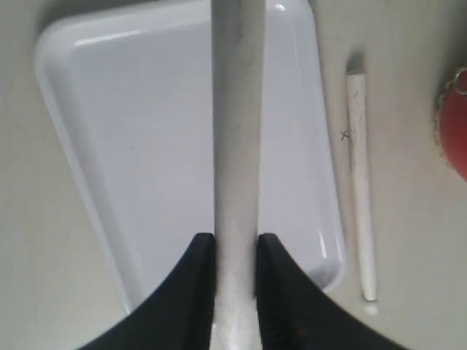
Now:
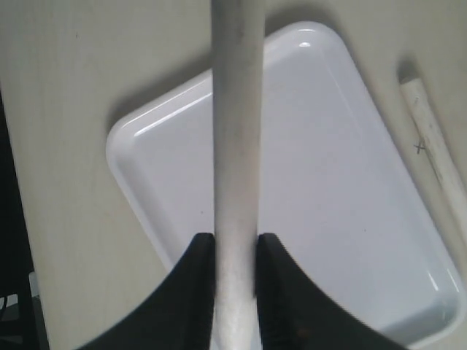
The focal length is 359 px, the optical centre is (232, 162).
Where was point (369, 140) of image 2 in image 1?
[308, 118]
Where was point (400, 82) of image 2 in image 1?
[348, 73]
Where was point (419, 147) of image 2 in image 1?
[344, 135]
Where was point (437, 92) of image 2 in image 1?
[373, 91]
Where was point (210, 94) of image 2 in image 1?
[171, 26]
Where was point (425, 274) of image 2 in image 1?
[318, 244]
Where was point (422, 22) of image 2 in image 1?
[381, 23]
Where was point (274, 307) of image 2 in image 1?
on the gripper
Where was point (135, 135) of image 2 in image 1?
[73, 45]
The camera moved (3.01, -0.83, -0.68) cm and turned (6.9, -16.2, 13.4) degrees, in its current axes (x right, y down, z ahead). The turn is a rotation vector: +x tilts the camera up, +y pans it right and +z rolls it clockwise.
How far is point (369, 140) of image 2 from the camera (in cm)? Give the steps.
In image 1: (308, 118)
Lens distortion: small
Without the rotation = (308, 118) rotated by (-6.9, 16.2, -13.4) degrees = (413, 129)
Parallax in x = 413 − 369 = 44 px
Pixels from centre = 413 − 232 = 181 px
Depth = (focal length × move right − pixels from centre × move ahead) / parallax = (359 × 3.01 − 181 × (-0.68)) / 44 = (1080.59 − (-123.08)) / 44 = 1203.67 / 44 = 27.4 cm
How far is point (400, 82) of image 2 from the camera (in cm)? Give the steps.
In image 1: (348, 73)
Lens distortion: small
Without the rotation = (348, 73) rotated by (-6.9, 16.2, -13.4) degrees = (446, 69)
Parallax in x = 446 − 400 = 46 px
Pixels from centre = 446 − 232 = 214 px
Depth = (focal length × move right − pixels from centre × move ahead) / parallax = (359 × 3.01 − 214 × (-0.68)) / 46 = (1080.59 − (-145.52)) / 46 = 1226.11 / 46 = 26.7 cm
